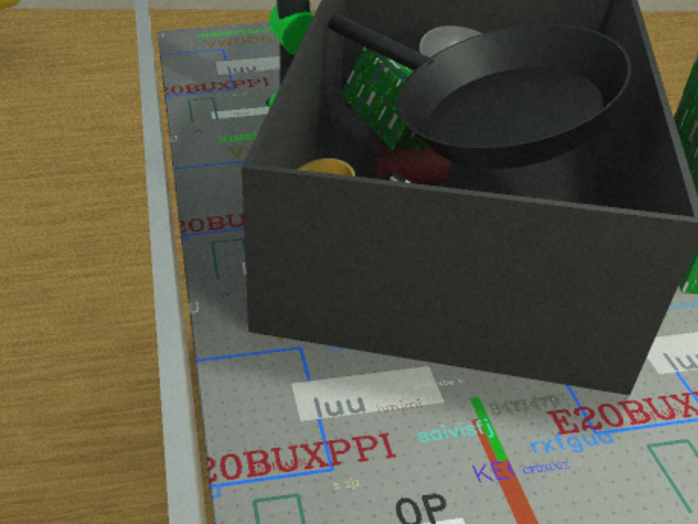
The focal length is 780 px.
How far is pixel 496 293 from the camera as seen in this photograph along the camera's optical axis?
2.528 ft

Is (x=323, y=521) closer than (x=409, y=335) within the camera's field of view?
Yes

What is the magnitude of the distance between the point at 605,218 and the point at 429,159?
37.0 centimetres

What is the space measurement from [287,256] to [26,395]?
1.338 metres

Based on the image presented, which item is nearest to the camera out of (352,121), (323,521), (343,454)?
(323,521)

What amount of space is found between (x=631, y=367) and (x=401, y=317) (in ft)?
0.745

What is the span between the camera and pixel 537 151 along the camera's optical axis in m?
0.799

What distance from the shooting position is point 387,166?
1.040 meters

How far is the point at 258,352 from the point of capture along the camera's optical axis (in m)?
0.840

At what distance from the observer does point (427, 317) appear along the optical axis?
0.805 metres

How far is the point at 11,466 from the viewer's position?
66.58 inches

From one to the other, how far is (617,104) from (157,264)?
64.8 centimetres

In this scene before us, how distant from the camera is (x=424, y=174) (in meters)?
1.047

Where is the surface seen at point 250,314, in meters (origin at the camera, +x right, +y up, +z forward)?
(-0.107, -0.058, 0.844)

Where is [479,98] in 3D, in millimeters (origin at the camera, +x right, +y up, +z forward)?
(150, 191, 931)

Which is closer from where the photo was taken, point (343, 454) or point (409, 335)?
point (343, 454)

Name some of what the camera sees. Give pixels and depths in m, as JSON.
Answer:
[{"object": "pan", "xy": [505, 90], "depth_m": 0.929}]

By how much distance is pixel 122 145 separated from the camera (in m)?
2.737
